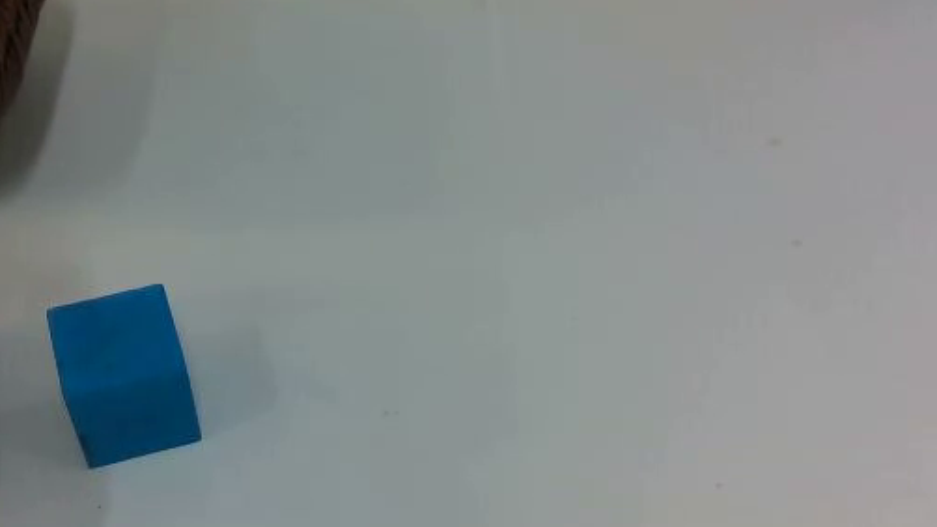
- Measure the width of the blue cube @ (118,352) from the image. Answer in centimeters.
= 4.8
- How far does the blue cube @ (118,352) lie from the point of view of this shot in centimeters?
= 44.9
- Estimate the actual length of the blue cube @ (118,352). Answer in centimeters.
= 6.7
